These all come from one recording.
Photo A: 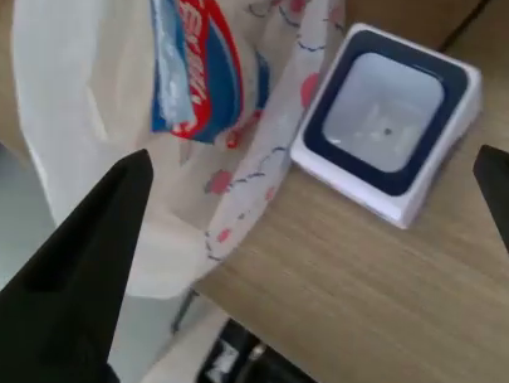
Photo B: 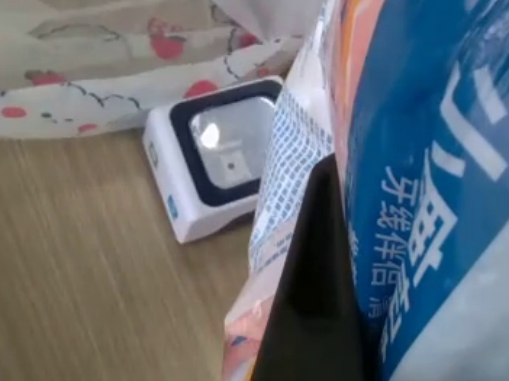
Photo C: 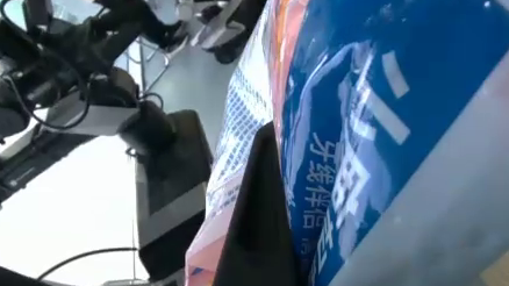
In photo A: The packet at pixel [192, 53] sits 28 centimeters from the camera.
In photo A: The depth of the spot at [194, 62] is 28 centimeters.
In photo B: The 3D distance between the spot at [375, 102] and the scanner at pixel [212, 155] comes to 28 centimeters.
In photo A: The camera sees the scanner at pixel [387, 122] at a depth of 25 centimeters.
